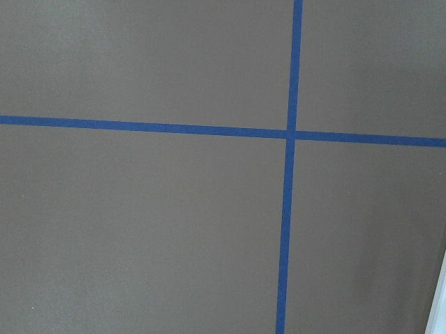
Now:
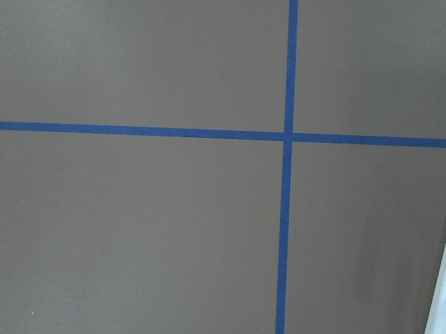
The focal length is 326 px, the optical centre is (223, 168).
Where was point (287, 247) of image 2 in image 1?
[288, 245]
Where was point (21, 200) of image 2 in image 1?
[22, 195]
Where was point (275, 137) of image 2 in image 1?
[278, 135]
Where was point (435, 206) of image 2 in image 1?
[437, 206]
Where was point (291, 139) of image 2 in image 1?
[294, 137]
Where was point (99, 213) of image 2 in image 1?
[100, 208]
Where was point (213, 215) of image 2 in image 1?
[215, 212]
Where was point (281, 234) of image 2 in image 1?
[282, 232]
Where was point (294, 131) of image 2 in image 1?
[297, 129]
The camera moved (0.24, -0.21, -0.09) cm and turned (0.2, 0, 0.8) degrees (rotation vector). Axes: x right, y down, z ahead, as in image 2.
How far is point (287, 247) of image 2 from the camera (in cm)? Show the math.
Same point in image 1: (288, 245)
Lens distortion: small
With the camera's turn undone = (288, 245) rotated by (-0.2, 0, -0.8) degrees = (289, 245)
Parallax in x = 289 - 287 = 2 px, too small to triangulate
Estimated depth ≈ 36.8 cm
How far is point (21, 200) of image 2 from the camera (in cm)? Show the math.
Same point in image 1: (22, 195)
Lens distortion: small
With the camera's turn undone = (22, 195) rotated by (-0.2, 0, -0.8) degrees = (22, 199)
Parallax in x = 22 - 21 = 1 px, too small to triangulate
Estimated depth ≈ 38.0 cm
